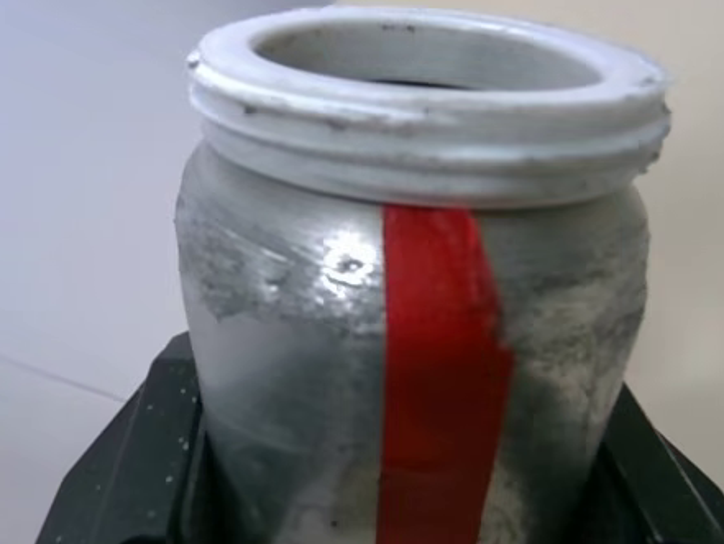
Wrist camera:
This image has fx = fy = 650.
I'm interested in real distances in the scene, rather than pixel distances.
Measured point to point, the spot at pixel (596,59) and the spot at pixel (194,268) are 4.5 cm apart.
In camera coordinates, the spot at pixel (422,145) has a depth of 5.1 cm.
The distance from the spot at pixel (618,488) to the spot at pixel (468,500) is 1.5 cm.
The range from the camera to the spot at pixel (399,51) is 7.2 cm.
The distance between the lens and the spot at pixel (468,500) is 5.8 cm.
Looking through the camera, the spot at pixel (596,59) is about 6.7 cm away.
